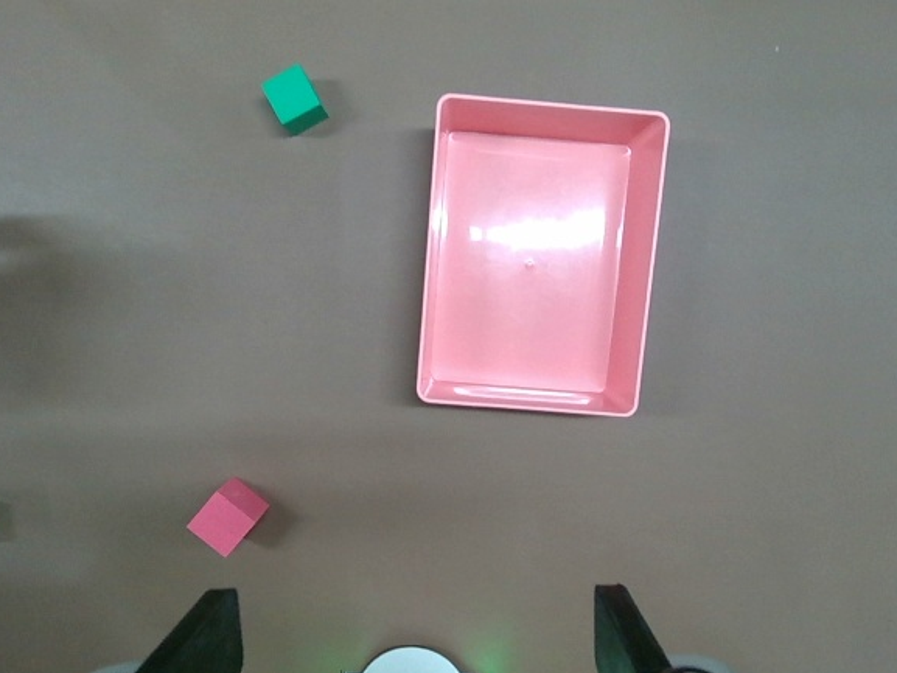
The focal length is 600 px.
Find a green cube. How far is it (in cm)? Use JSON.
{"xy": [289, 92], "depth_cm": 65.8}
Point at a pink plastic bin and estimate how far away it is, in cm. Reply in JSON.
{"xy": [544, 198], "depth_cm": 72.2}
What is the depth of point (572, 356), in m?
0.75
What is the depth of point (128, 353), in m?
0.74
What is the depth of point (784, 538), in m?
0.78
